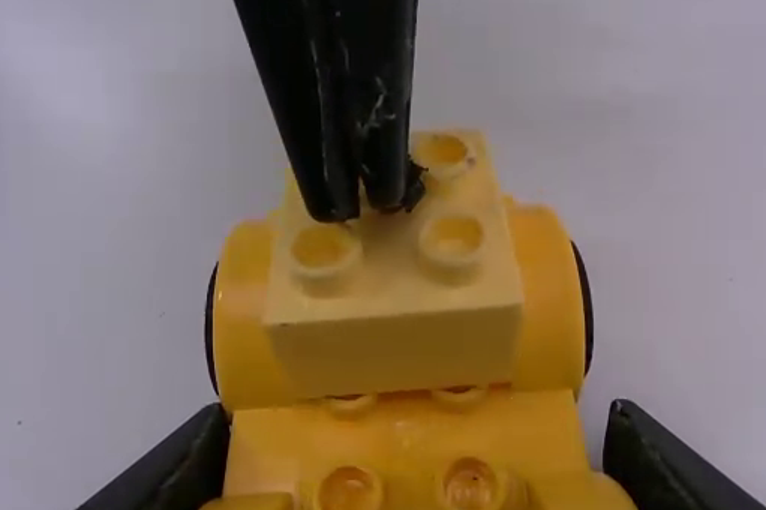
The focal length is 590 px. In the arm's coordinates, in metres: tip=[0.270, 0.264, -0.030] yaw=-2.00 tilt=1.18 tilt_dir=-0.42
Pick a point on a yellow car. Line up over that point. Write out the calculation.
Yellow car: pixel (400, 432)
Going straight down, the gripper lands at: (422, 438)
Offset right in the picture ≈ -0.003 m
Offset up in the picture ≈ -0.003 m
Picture right, in the arm's axes = (cos(yaw), sin(yaw)) = (cos(-2.00), sin(-2.00)) = (-0.416, -0.909)
Picture up, in the arm's axes = (-sin(yaw), cos(yaw)) = (0.909, -0.416)
Move = offset right × picture right + offset up × picture up = -0.003 × (-0.416, -0.909) + (-0.003) × (0.909, -0.416) = (-0.001, 0.004) m
Target = tip + move = (0.270, 0.264) + (-0.001, 0.004) = (0.269, 0.268) m
Length of the move = √((-0.001)² + 0.004²) = 0.004 m
Lined up to begin with (within 0.02 m)? 0.004 < 0.02, so yes
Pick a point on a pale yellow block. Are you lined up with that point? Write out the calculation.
Pale yellow block: pixel (394, 306)
Going straight down, the gripper lands at: (422, 438)
Offset right in the picture ≈ -0.002 m
Offset up in the picture ≈ 0.005 m
Picture right, in the arm's axes = (cos(yaw), sin(yaw)) = (cos(-2.00), sin(-2.00)) = (-0.416, -0.909)
Picture up, in the arm's axes = (-sin(yaw), cos(yaw)) = (0.909, -0.416)
Move = offset right × picture right + offset up × picture up = -0.002 × (-0.416, -0.909) + 0.005 × (0.909, -0.416) = (0.005, 0.000) m
Target = tip + move = (0.270, 0.264) + (0.005, 0.000) = (0.275, 0.264) m
Length of the move = √(0.005² + 0.000²) = 0.005 m
Lined up (within 0.02 m)? 0.005 < 0.02, so yes
